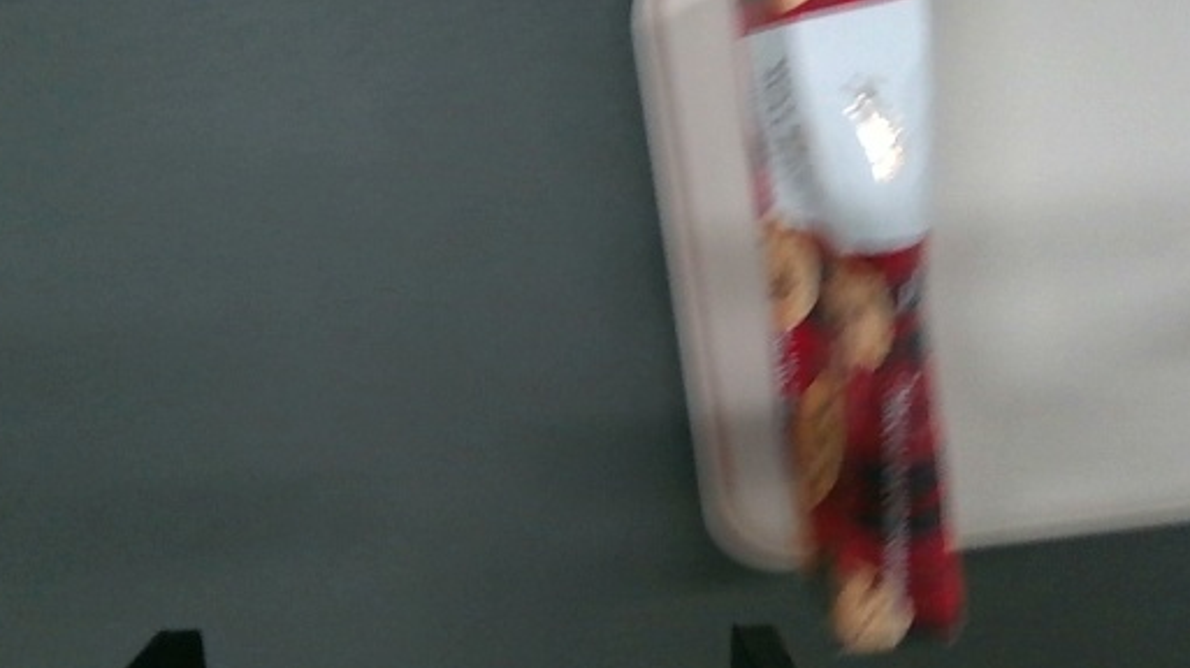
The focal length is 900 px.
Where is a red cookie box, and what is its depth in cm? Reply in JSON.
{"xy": [854, 284], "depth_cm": 30.0}
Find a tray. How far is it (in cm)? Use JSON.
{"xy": [1112, 240], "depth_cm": 35.0}
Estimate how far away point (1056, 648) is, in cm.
39.9
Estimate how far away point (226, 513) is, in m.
0.414
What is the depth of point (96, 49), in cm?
36.3
